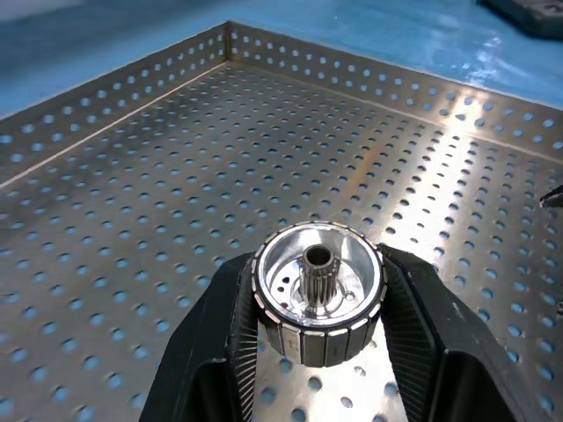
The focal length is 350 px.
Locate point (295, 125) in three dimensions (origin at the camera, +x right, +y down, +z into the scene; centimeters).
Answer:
(1.2, -7.7, 30.4)

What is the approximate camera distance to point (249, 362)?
0.076 m

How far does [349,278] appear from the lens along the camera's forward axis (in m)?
0.092

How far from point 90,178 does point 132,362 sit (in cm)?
14.4

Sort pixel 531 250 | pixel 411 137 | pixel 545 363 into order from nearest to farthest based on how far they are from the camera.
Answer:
1. pixel 545 363
2. pixel 531 250
3. pixel 411 137

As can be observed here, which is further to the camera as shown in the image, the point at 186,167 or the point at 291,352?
the point at 186,167

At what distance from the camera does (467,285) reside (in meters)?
0.195

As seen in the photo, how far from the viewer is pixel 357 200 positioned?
9.61 inches

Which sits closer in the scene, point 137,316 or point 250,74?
point 137,316

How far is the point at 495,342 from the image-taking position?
0.061 meters

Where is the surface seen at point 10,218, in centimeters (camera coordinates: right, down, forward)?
(-17.1, 0.4, 21.6)

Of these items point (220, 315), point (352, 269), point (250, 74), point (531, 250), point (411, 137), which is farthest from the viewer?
point (250, 74)

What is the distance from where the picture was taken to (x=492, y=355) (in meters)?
0.058

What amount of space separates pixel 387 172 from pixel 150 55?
22.8 cm

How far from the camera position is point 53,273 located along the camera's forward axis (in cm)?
19.0

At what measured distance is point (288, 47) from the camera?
0.351m

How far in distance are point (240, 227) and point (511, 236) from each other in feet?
0.577

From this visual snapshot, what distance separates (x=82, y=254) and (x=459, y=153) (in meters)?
0.287

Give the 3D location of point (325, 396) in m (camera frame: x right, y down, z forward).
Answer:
(0.019, 0.081, 0.151)

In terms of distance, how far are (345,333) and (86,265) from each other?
17.1cm

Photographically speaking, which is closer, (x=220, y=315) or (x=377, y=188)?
(x=220, y=315)

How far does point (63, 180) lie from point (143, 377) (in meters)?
0.160

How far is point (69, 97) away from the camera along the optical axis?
25.7 centimetres
